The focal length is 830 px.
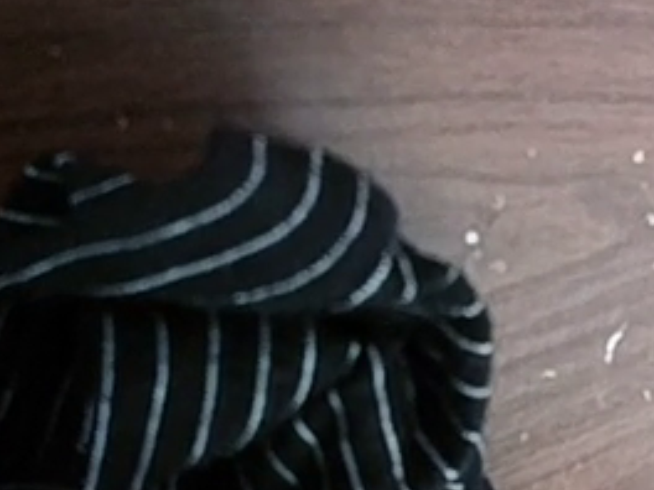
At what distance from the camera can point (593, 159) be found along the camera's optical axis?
0.12 meters

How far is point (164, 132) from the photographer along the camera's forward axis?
0.294ft

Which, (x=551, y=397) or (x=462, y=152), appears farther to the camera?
(x=551, y=397)

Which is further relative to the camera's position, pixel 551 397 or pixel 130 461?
pixel 551 397

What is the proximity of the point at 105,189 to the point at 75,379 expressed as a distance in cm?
1.9

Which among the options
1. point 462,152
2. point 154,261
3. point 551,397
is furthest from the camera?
point 551,397

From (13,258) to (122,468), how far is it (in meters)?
0.02

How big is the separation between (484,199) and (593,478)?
8.6 cm

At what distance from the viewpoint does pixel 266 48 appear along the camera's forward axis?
0.299ft

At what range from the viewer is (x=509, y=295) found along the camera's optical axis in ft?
0.42

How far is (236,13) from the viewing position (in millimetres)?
88

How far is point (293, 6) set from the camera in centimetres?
9.0

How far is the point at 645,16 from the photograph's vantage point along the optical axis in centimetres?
11.7

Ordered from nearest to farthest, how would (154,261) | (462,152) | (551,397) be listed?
1. (154,261)
2. (462,152)
3. (551,397)

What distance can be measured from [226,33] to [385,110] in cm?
2.4

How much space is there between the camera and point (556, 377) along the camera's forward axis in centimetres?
14.6

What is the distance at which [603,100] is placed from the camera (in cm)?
12.0

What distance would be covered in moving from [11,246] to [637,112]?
96mm

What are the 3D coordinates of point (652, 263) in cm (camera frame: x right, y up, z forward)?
(6.0, -0.3, 14.6)

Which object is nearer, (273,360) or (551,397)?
(273,360)

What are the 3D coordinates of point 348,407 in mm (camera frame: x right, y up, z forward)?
(2, -19, 94)

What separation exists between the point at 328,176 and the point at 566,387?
3.46 inches

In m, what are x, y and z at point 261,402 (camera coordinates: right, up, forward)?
(-0.007, -0.016, 0.083)
